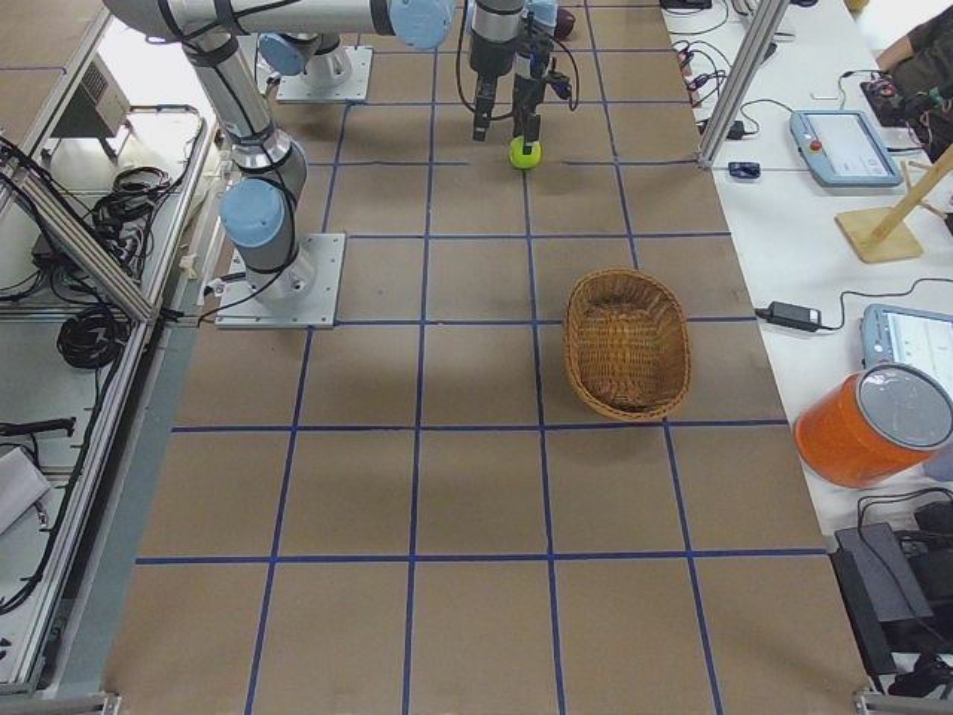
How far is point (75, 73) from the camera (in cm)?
160.6
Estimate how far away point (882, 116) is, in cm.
160.4
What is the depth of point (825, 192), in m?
1.457
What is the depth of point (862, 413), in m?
0.932
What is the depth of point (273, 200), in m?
1.034
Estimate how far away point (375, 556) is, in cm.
94.9
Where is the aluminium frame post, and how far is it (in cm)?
(760, 33), 110.5 cm
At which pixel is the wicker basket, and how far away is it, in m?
(627, 340), 1.136 m
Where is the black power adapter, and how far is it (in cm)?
(800, 318), 125.3 cm
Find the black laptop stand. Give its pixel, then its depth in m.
(895, 587), 0.903 m
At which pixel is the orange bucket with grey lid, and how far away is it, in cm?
(868, 425), 92.4 cm
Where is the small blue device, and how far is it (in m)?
(739, 169), 1.491 m
